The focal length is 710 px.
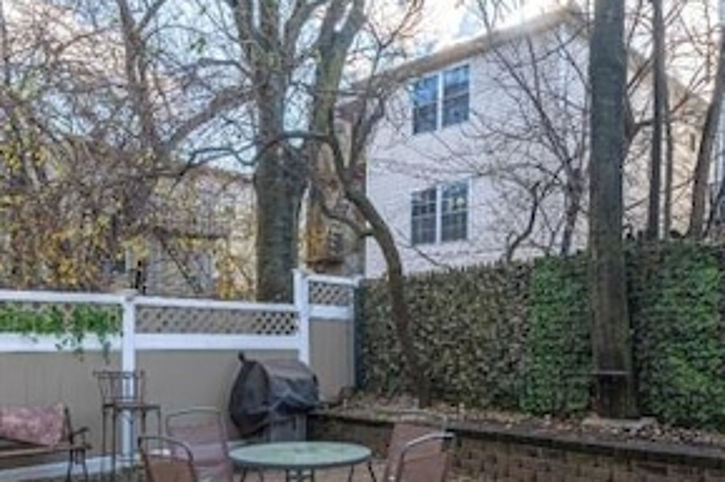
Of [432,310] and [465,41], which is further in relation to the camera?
[465,41]

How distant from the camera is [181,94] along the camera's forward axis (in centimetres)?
874

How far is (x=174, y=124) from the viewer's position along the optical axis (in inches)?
346

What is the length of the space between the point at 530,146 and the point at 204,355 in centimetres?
647

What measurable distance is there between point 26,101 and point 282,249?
3.45m

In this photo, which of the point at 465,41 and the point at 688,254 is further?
the point at 465,41

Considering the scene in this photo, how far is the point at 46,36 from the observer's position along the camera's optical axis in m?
9.01

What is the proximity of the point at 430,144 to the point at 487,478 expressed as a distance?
337 inches

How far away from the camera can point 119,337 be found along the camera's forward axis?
713 centimetres

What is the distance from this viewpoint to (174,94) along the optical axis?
8.77 metres

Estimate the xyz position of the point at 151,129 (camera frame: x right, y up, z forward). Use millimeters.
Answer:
(-2423, 1219, 8605)

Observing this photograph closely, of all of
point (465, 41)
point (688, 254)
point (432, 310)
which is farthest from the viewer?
point (465, 41)

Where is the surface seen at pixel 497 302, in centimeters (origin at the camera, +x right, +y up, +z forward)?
(152, -72, 793)

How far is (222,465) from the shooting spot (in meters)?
4.55

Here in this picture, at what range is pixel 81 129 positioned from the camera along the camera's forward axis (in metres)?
8.95

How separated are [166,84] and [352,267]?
9299 mm

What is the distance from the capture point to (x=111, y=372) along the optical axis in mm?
6936

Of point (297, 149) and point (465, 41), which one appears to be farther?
point (465, 41)

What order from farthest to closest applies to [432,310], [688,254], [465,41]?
1. [465,41]
2. [432,310]
3. [688,254]

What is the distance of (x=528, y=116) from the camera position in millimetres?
11394

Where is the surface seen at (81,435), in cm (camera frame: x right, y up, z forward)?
(-257, -180, 637)

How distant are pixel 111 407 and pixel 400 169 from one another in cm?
892

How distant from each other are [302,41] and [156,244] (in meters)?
3.54
